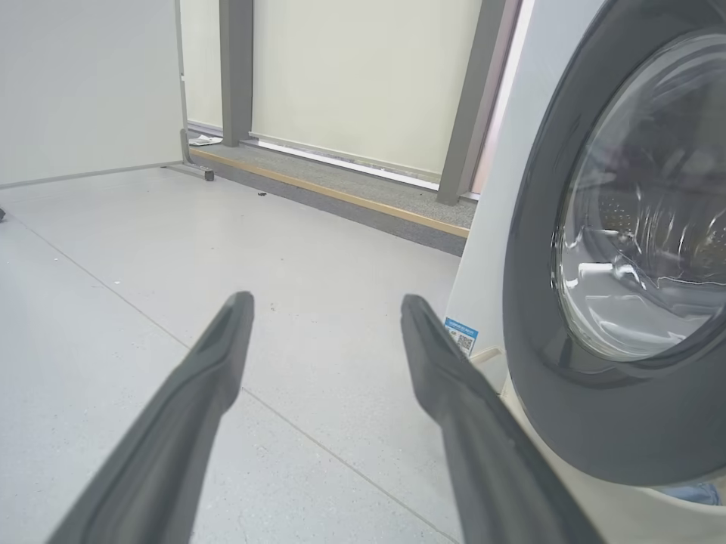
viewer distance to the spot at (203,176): 189 centimeters.
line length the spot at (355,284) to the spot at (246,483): 68 centimeters.
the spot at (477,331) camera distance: 75 centimeters.
